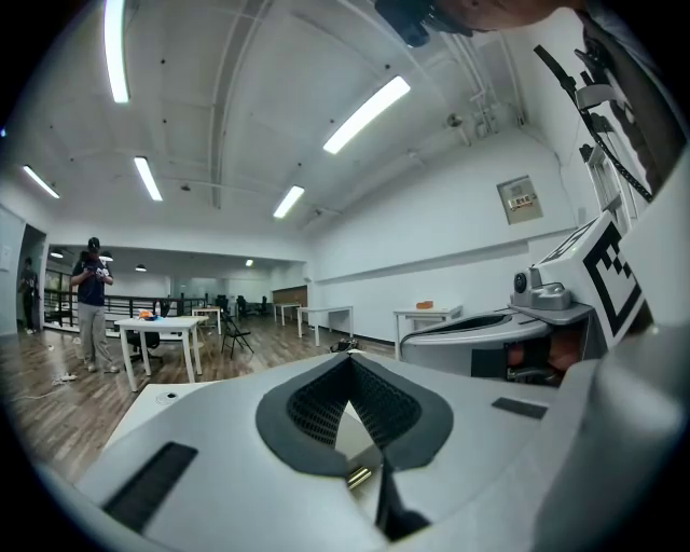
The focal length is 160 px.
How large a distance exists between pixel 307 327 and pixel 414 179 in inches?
188.01

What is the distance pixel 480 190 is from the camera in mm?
1670

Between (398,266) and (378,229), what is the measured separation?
82.4 cm

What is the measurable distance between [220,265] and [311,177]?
4549 millimetres

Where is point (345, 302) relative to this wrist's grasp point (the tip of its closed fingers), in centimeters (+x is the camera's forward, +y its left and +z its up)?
(374.2, 6.8, -63.5)

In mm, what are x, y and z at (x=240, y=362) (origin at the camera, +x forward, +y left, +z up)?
(2053, 1638, -1368)

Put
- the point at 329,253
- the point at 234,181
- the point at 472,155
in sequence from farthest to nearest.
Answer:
the point at 329,253 → the point at 234,181 → the point at 472,155

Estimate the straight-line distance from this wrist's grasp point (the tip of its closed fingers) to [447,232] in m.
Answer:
2.492

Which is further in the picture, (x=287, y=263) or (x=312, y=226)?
(x=287, y=263)

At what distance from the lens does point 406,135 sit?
6.372ft

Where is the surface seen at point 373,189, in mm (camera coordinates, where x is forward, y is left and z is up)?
(3071, -516, 1714)

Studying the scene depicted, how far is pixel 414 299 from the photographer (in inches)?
100.41

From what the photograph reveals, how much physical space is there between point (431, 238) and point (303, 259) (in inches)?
142.73

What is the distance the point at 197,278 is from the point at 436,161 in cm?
727.6

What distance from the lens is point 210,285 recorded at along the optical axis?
15.566 feet

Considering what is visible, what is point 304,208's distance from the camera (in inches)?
156.38

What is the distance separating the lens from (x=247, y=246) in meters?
3.818

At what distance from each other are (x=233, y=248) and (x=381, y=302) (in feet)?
12.279

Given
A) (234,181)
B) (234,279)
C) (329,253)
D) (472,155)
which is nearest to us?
(472,155)

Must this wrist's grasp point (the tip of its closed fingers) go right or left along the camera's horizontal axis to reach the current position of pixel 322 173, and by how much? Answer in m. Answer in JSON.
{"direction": "left", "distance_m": 0.486}

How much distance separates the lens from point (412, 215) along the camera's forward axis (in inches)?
97.77

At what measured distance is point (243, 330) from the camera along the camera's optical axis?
4.094 m

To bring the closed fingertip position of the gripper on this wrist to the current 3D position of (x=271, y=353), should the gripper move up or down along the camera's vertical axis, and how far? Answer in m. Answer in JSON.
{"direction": "down", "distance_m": 1.383}

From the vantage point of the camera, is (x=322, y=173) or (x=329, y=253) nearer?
(x=322, y=173)

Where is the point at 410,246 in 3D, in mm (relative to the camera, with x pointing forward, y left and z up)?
(2536, -1008, 444)

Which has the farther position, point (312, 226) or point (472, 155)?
point (312, 226)

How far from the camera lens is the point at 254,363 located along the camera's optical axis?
82.34 inches
